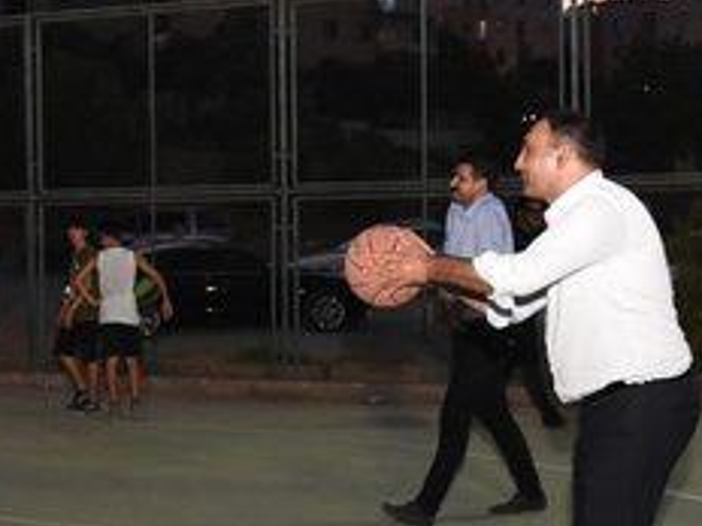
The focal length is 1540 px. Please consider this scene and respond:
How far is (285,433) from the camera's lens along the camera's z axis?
44.1ft

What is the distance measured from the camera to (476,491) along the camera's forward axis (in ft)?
35.1

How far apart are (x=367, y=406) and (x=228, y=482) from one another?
15.3 feet

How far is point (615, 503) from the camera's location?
5367 millimetres

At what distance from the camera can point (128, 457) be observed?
12041 millimetres

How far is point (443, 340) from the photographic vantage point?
70.1 feet

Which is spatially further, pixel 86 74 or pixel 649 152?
pixel 86 74

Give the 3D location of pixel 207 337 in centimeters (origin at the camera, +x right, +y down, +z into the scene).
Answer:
(-212, 109, 2271)

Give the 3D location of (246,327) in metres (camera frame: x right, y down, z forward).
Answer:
(-1.59, 0.99, 23.55)

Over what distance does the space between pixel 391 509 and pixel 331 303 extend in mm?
13791

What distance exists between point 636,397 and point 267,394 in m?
11.2

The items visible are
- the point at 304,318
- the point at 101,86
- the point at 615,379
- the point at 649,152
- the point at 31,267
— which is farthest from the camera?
the point at 101,86

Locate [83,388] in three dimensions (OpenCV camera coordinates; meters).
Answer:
(-2.60, 1.22, 14.81)

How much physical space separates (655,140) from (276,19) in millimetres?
19613

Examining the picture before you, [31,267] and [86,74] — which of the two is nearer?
[31,267]

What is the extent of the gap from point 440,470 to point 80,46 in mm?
51920

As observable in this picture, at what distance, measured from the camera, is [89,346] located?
1451 centimetres

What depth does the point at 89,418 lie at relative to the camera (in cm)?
1440

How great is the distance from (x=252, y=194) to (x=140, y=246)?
6.09m

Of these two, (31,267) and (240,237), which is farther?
(240,237)

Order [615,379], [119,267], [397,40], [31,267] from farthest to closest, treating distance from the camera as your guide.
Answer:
[397,40], [31,267], [119,267], [615,379]

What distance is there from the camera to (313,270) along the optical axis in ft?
76.7

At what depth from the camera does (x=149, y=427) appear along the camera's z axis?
1381 cm
